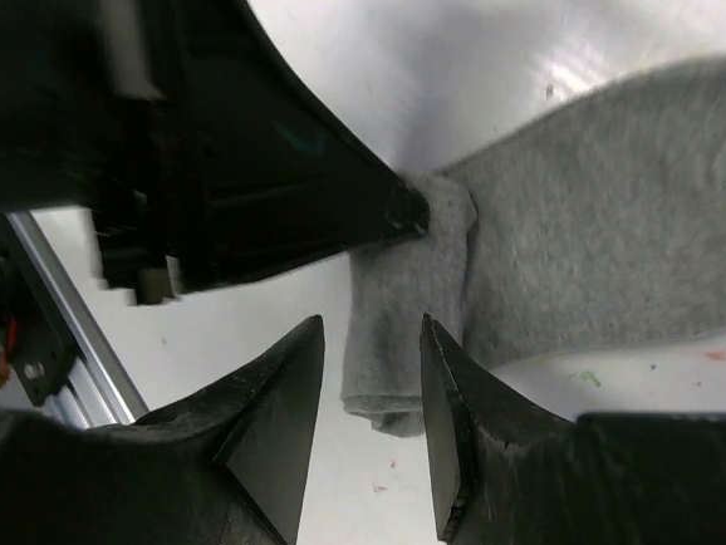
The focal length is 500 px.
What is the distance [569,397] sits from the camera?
173 mm

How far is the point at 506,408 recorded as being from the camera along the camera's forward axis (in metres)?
0.080

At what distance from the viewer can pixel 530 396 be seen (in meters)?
0.181

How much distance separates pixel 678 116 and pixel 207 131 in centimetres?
14.0

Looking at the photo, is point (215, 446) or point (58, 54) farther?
point (58, 54)

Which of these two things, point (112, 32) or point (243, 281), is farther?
point (243, 281)

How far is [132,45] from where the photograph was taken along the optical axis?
101 mm

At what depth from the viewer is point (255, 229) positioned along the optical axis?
13.5cm

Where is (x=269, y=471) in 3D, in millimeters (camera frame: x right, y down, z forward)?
(-16, 35, 88)

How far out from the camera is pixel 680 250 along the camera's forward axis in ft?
0.494

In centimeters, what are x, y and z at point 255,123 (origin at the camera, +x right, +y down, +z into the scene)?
(-2.7, -3.8, 12.8)

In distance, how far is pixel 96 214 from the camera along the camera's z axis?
0.109 metres

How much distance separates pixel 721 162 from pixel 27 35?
0.588 ft

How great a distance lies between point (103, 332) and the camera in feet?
1.133

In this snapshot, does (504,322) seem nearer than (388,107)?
Yes

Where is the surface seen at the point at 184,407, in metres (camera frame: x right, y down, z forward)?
(-0.030, 0.023, 0.084)

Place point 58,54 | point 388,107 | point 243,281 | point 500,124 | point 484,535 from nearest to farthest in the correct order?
point 484,535 → point 58,54 → point 243,281 → point 500,124 → point 388,107

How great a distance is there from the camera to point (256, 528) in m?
0.081

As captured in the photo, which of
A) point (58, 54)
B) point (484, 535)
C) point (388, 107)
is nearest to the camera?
point (484, 535)

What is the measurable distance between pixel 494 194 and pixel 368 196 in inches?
2.17

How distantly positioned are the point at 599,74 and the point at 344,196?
9.6 cm

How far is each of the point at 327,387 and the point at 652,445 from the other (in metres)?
0.211

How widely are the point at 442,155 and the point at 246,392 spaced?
136mm
